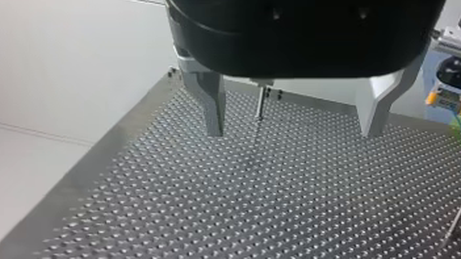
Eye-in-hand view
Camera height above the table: 17.1 inches
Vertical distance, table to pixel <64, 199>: 0.0 inches
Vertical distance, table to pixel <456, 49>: 10.3 inches
